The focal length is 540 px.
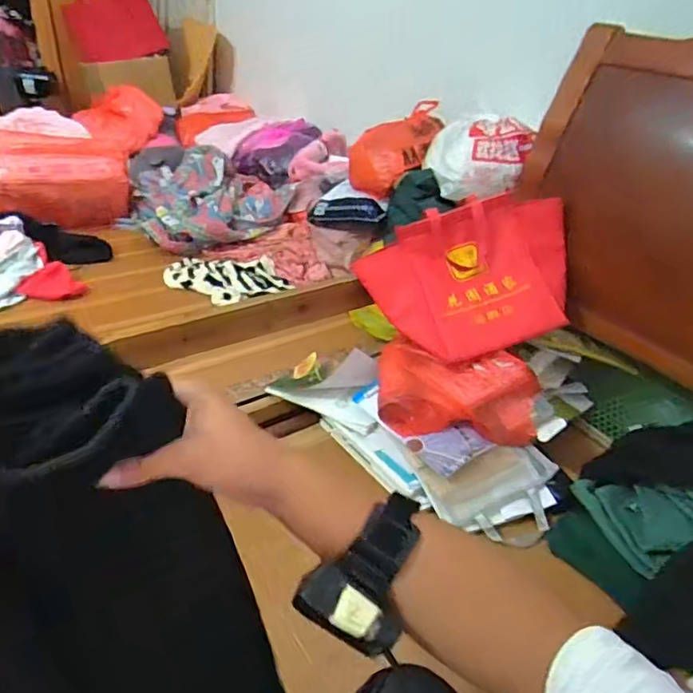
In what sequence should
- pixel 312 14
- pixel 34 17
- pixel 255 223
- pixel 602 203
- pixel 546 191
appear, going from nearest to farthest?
pixel 602 203 < pixel 546 191 < pixel 255 223 < pixel 312 14 < pixel 34 17

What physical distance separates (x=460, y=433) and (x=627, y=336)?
42.3 cm

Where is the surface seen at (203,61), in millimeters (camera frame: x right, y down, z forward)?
(-602, -1206, 2298)

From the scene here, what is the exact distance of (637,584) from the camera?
0.819m

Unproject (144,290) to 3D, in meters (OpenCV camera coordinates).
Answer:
(-0.528, -0.147, 1.424)

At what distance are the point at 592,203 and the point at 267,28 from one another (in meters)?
1.564

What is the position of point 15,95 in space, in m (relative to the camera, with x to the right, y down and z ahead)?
(-1.308, -0.992, 2.148)

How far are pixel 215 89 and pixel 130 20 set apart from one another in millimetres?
416

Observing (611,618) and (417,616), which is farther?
(611,618)

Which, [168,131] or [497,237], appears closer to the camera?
[497,237]

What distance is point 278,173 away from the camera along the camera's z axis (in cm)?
181.3

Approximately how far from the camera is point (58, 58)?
223.8cm

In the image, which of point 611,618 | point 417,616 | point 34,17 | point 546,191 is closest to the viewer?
point 417,616

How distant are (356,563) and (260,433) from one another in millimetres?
111

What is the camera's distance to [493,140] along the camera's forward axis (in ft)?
3.726

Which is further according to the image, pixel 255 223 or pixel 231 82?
pixel 231 82

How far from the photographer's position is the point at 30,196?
153.2 centimetres

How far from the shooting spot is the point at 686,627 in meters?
0.770

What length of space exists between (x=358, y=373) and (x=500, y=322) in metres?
0.299

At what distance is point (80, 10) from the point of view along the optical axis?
2181 millimetres

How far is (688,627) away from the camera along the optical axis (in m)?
0.767

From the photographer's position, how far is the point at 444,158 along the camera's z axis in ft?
3.825

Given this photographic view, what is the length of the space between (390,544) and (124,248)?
1488 mm
